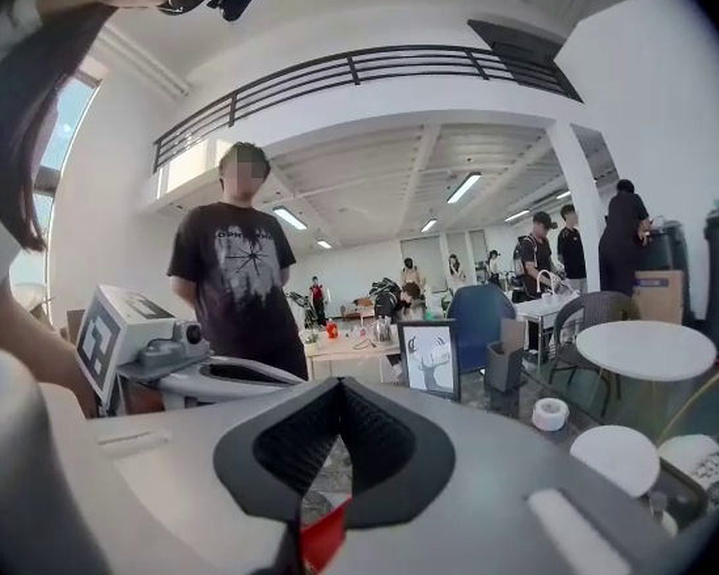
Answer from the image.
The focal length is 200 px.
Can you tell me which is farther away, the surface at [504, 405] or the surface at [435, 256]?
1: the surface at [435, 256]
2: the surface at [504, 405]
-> 1
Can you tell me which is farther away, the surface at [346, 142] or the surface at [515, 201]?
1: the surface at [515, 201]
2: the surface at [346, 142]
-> 1
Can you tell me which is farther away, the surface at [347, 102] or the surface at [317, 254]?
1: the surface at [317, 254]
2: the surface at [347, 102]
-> 1
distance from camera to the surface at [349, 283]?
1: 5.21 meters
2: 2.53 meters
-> 1
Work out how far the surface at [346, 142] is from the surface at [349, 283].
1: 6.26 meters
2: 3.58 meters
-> 2
